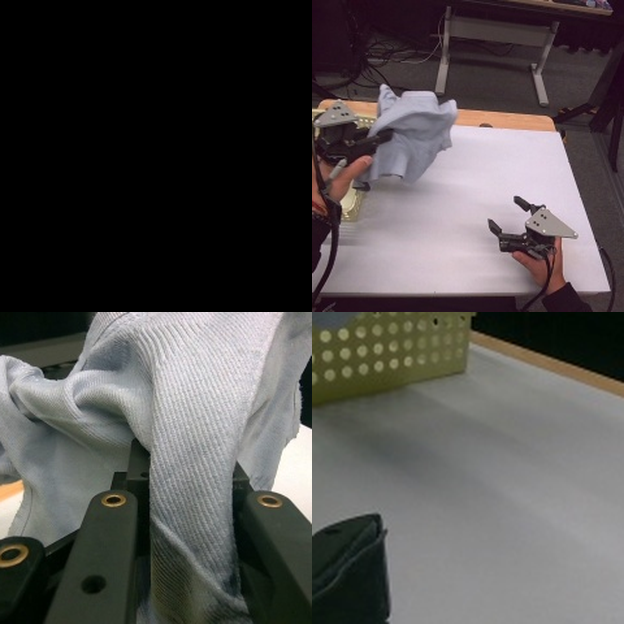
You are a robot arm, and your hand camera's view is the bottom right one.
> Is the spot at <336, 403> less than 90 centimeters away from where the picture was taken?
Yes
> Kindly provide the distance between the spot at <338, 418> and the spot at <336, 403>. Use a full sentence.
In the real scene, the spot at <338, 418> and the spot at <336, 403> are separated by 3.0 centimeters, point to point.
> Which of the two, the spot at <338, 418> or the spot at <472, 584>, is further from the camera? Use a full sentence.
Seen from the camera, of the spot at <338, 418> and the spot at <472, 584> the further one is the spot at <338, 418>.
